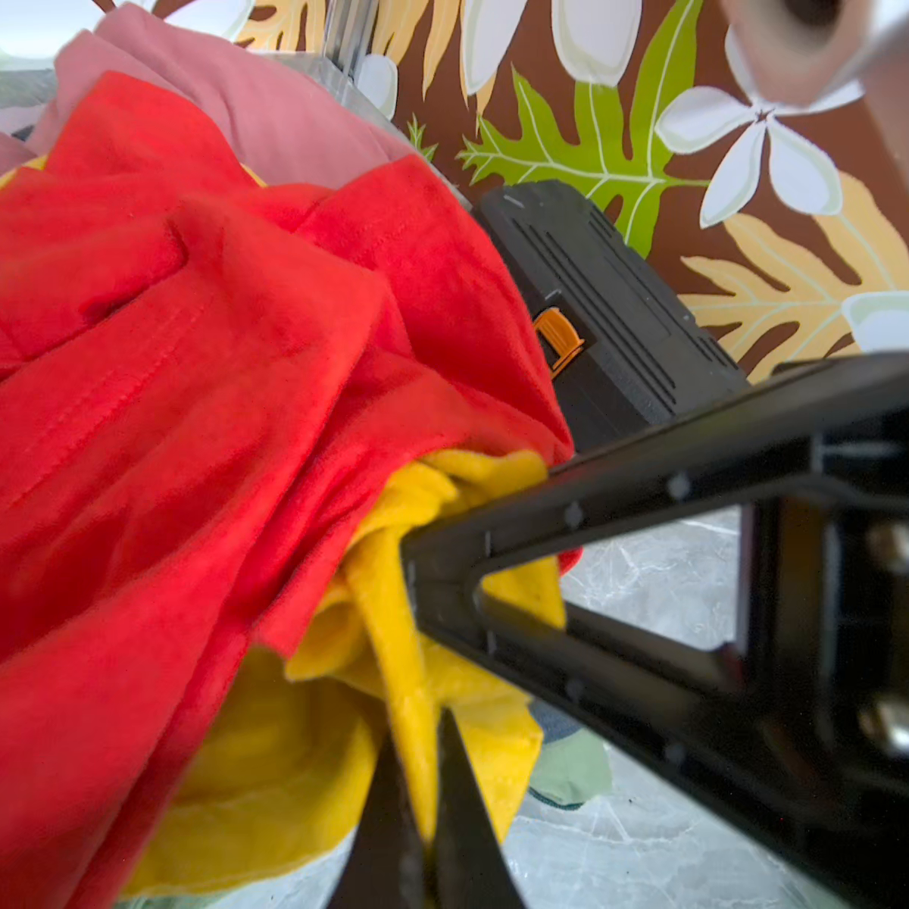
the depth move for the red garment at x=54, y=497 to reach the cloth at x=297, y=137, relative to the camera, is farther
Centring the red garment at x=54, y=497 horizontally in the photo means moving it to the right.
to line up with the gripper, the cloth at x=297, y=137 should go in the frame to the right.
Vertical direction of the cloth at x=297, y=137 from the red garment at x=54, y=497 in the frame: up
